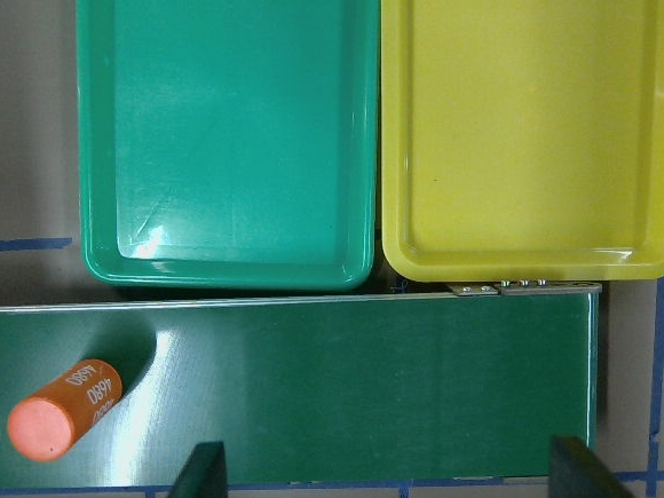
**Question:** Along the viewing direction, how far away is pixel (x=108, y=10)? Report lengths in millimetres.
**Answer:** around 463 millimetres

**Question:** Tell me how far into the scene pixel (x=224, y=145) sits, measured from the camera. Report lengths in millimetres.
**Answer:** around 477 millimetres

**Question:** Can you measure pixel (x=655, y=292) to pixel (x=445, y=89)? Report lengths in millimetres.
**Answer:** around 265 millimetres

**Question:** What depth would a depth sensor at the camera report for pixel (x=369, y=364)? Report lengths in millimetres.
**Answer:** around 420 millimetres

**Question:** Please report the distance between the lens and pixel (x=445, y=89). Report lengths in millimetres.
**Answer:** around 465 millimetres

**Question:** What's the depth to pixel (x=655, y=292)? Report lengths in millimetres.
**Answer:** around 478 millimetres

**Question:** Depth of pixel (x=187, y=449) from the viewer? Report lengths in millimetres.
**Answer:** around 434 millimetres

